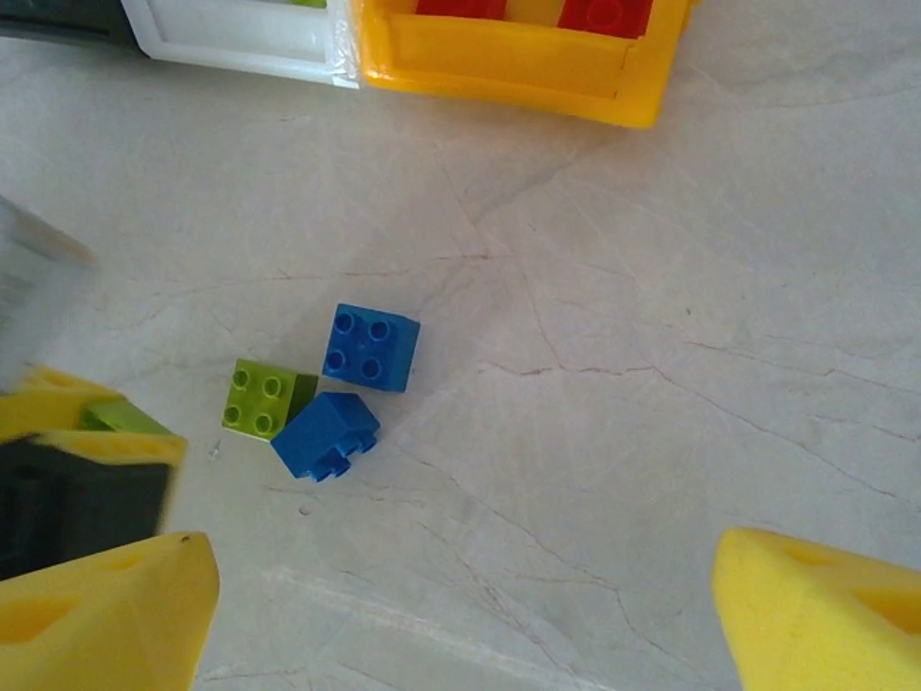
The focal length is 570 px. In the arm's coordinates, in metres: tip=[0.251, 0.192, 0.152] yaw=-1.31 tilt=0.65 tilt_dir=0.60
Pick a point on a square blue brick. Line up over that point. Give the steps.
Square blue brick: pixel (371, 344)
Where the gripper would land: (547, 484)
Gap right in the picture: about -0.068 m
Gap up in the picture: about 0.056 m
Picture right, in the arm's axes = (cos(yaw), sin(yaw)) = (cos(-1.31), sin(-1.31)) = (0.258, -0.966)
Picture up, in the arm's axes = (-sin(yaw), cos(yaw)) = (0.966, 0.258)
Move = gap right * picture right + gap up * picture up = -0.068 * (0.258, -0.966) + 0.056 * (0.966, 0.258) = (0.037, 0.080) m
New position = tip + move = (0.251, 0.192) + (0.037, 0.080) = (0.288, 0.272) m
Distance to move = sqrt(0.037^2 + 0.080^2) = 0.088 m
Lined up already (within 0.02 m)? 0.088 >= 0.02, so no
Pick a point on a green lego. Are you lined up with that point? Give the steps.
Green lego: pixel (266, 396)
Where the gripper would land: (547, 484)
Gap right in the picture: about -0.117 m
Gap up in the picture: about 0.036 m
Picture right, in the arm's axes = (cos(yaw), sin(yaw)) = (cos(-1.31), sin(-1.31)) = (0.258, -0.966)
Picture up, in the arm's axes = (-sin(yaw), cos(yaw)) = (0.966, 0.258)
Move = gap right * picture right + gap up * picture up = -0.117 * (0.258, -0.966) + 0.036 * (0.966, 0.258) = (0.005, 0.122) m
New position = tip + move = (0.251, 0.192) + (0.005, 0.122) = (0.256, 0.314) m
Distance to move = sqrt(0.005^2 + 0.122^2) = 0.122 m
Lined up (within 0.02 m)? 0.122 >= 0.02, so no
